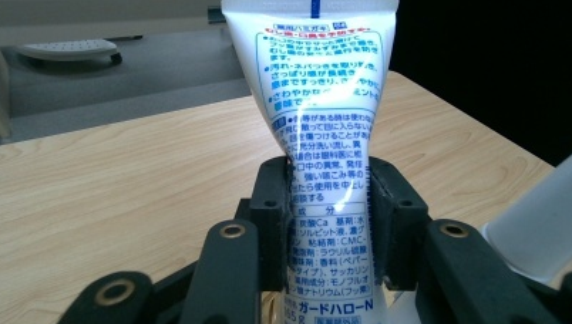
pixel (343, 16) depth from viewpoint - 4.1 in
depth at pixel (77, 238) - 8.7 in
the upright white toothpaste tube at (325, 137) depth from viewpoint - 3.6 in
pixel (81, 122)/pixel (16, 320) farther from lens - pixel (81, 122)
relative depth pixel (103, 202) wrt pixel (360, 172) - 6.2 in
the upright white toothpaste tube at (325, 137) distance from pixel (81, 122) - 52.4 in
pixel (508, 175) z-depth - 13.1 in
